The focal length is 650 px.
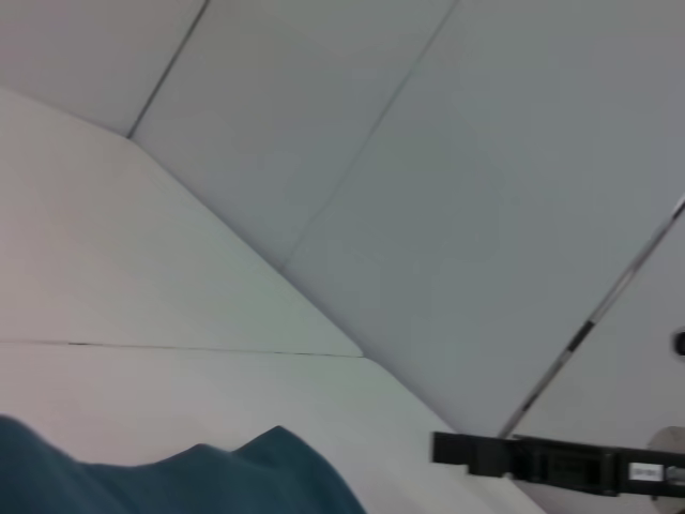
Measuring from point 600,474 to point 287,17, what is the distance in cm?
81.1

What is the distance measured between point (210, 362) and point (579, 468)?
0.30m

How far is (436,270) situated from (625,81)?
12.31 inches

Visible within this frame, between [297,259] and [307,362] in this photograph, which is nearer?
[307,362]

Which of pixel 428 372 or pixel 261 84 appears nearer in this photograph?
pixel 428 372

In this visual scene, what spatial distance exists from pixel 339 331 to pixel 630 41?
503 mm

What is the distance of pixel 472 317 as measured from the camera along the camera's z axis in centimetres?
82.0

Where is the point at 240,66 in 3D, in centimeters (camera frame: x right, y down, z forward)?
(-15.1, -30.9, 103.8)

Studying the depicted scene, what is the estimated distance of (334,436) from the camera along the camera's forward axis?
0.58 metres

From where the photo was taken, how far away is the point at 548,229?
0.79 m

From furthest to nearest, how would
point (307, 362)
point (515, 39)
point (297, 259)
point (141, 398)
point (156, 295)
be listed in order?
point (297, 259) > point (515, 39) > point (307, 362) > point (156, 295) > point (141, 398)

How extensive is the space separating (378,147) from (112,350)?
53.7 cm

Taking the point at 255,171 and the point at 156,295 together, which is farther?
the point at 255,171

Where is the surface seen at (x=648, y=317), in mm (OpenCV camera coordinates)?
(345, 62, 728)

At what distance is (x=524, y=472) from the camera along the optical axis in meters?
0.45

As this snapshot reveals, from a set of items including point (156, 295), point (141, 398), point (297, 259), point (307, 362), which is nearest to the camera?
point (141, 398)

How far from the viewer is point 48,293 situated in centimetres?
49.2

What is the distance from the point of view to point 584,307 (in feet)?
2.49

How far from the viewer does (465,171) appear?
33.26 inches

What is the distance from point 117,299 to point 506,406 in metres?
0.48

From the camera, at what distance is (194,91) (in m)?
1.08

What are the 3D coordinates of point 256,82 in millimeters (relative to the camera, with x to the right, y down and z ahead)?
(-123, -279, 1020)

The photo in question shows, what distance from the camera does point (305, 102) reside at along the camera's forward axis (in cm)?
97.5
